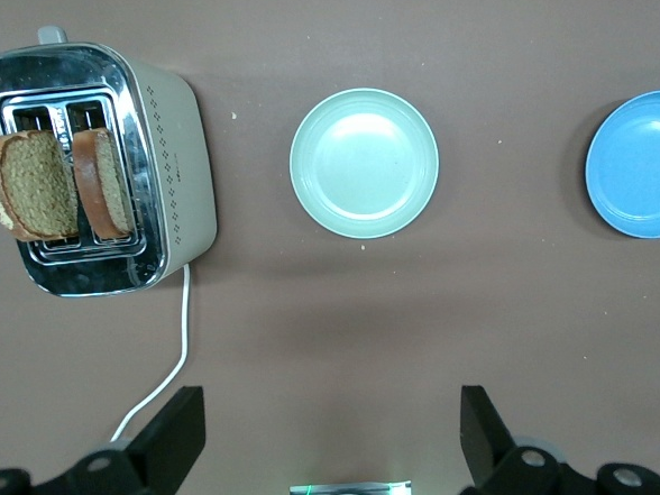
Is the bread slice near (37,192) situated within 70 centimetres of the tips of the gripper's fingers, straight-line? (yes/no) yes
which way should the gripper go, right or left, to line up with the toaster? left
Moving forward 40 centimetres, would the gripper's fingertips stop short of the toaster? (yes/no) no
Against the toaster, is the bread slice down or up in the picture? down
